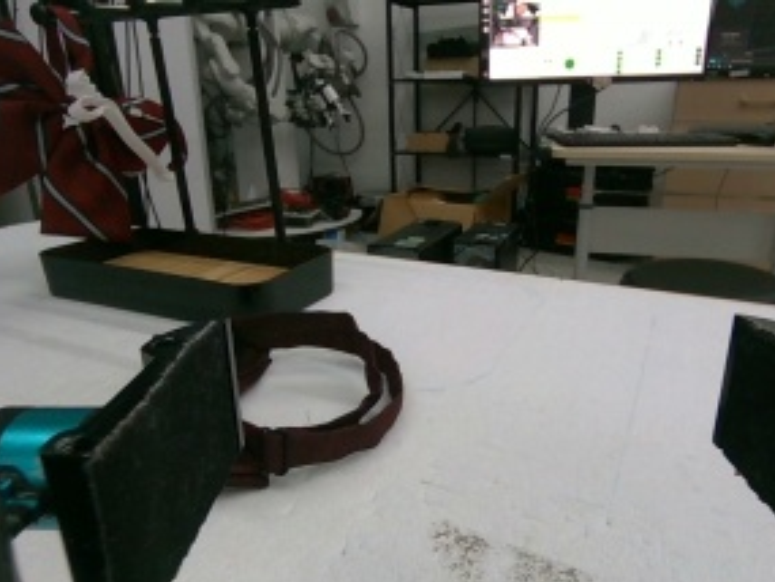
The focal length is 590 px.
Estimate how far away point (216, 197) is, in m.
2.934
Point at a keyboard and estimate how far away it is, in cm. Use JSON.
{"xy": [575, 140], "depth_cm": 144.2}
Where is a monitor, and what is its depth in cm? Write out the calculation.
Position in the image: (550, 39)
Opposite edges: (482, 40), (705, 40)
Apparent size = 705 - 482 = 223 px
True size: about 59.0 cm
Depth = focal length * true size / apparent size = 590 * 59.0 / 223 = 156.1 cm
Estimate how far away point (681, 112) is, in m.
2.268
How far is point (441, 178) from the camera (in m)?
3.427
